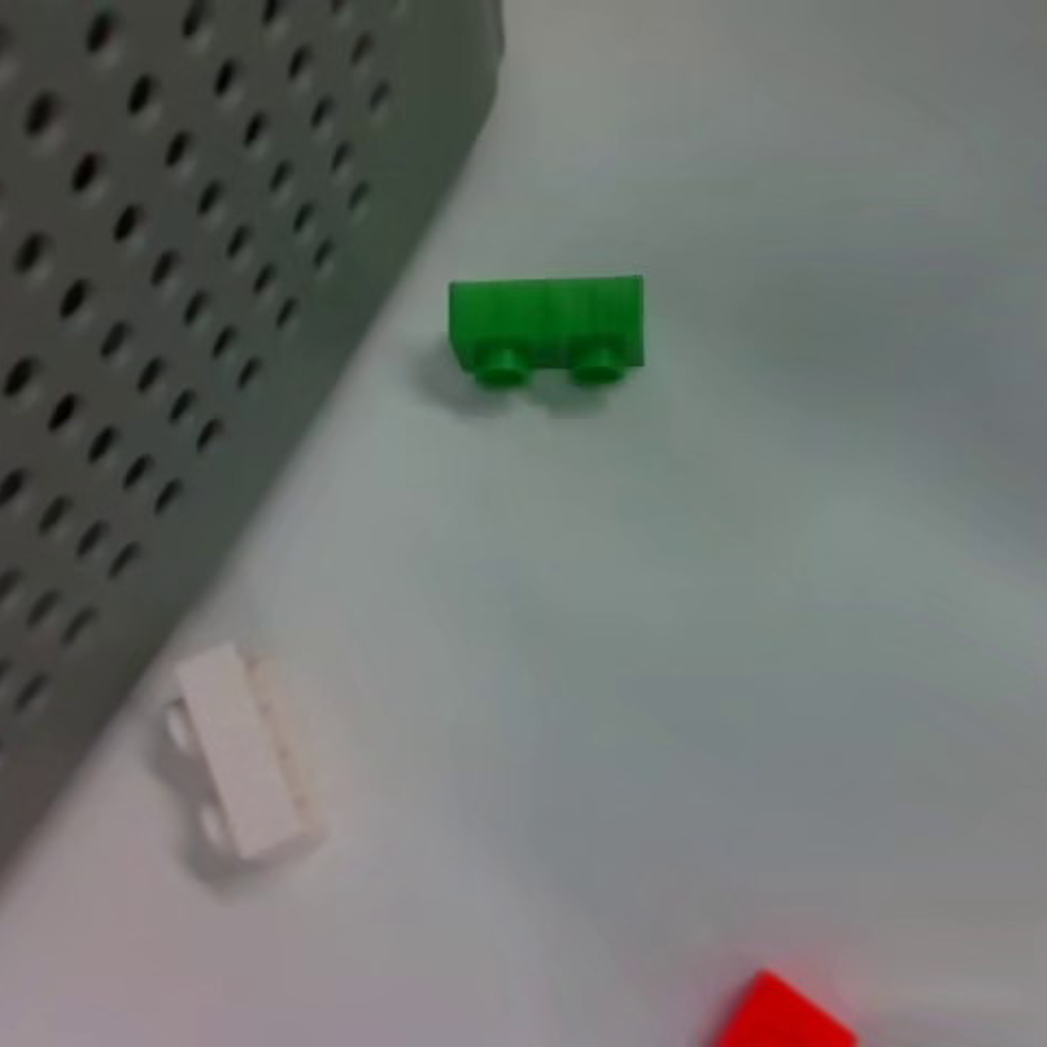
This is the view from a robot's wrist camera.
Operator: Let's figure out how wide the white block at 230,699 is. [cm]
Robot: 1.3
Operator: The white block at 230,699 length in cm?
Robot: 3.2
